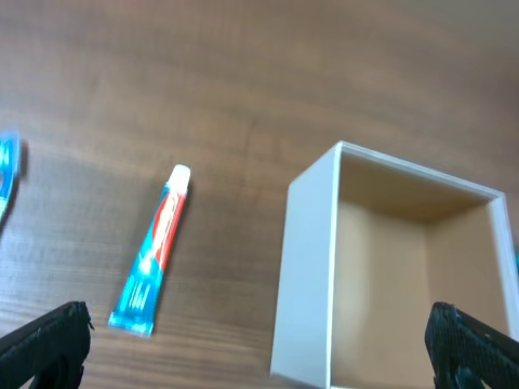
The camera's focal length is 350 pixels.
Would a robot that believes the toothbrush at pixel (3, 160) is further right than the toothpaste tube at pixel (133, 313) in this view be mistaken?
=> yes
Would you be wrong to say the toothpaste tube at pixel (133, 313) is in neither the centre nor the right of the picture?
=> no
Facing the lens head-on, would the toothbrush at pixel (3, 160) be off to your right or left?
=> right
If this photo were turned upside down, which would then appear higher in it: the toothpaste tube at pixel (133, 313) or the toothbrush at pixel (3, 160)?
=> the toothpaste tube
